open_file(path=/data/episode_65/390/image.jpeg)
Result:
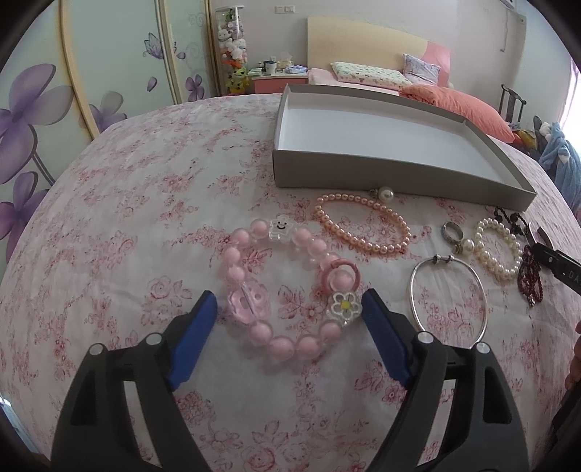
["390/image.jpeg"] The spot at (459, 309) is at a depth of 111 mm.
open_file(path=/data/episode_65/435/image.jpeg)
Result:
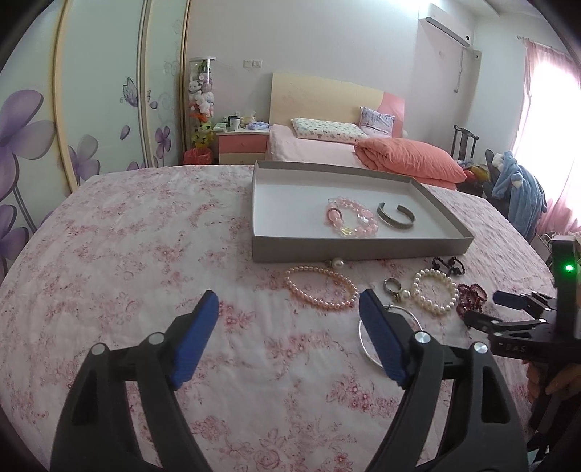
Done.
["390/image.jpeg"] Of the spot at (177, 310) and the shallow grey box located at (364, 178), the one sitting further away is the shallow grey box located at (364, 178).
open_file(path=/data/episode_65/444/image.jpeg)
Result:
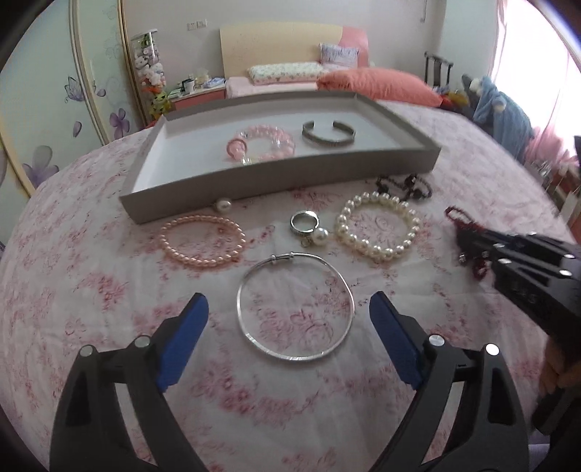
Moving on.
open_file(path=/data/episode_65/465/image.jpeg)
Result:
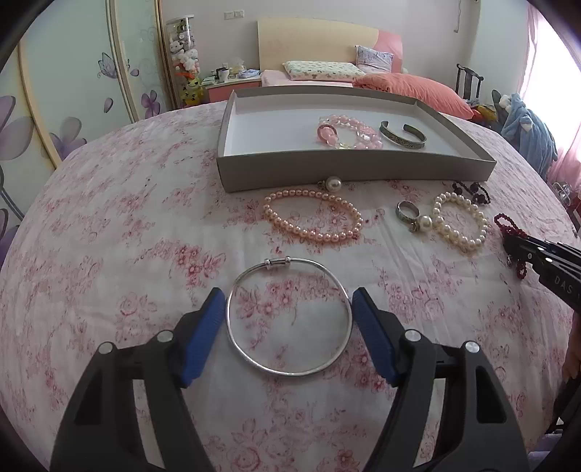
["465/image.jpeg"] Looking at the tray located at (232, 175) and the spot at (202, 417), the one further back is the tray located at (232, 175).
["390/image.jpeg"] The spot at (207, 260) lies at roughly 137 mm from the camera.
